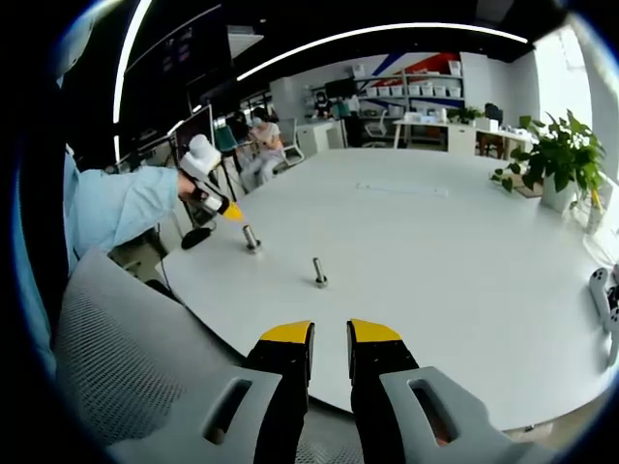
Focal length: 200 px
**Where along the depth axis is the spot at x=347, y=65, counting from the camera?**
434.8 cm

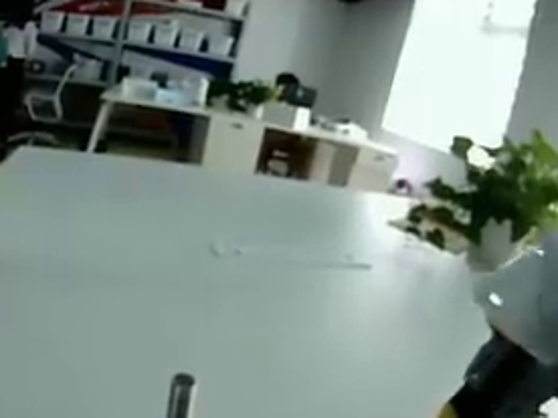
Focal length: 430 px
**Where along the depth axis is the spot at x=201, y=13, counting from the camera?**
509.2 cm

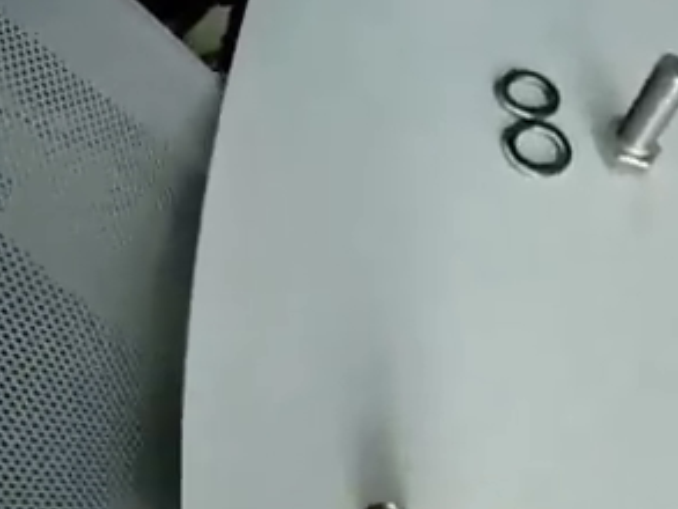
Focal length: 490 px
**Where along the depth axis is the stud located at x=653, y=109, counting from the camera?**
17.6 cm

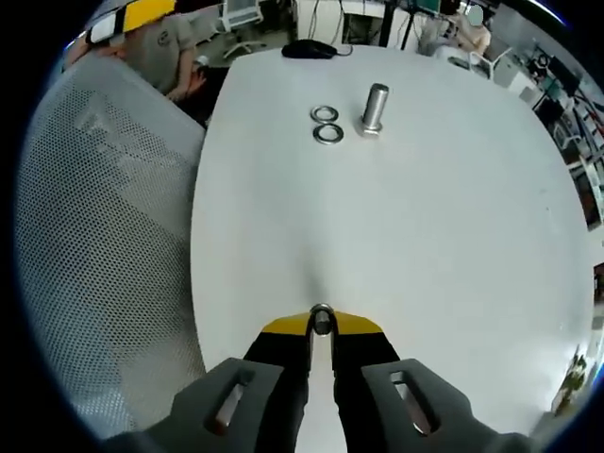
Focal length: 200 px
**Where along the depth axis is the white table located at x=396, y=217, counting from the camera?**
17.9 cm

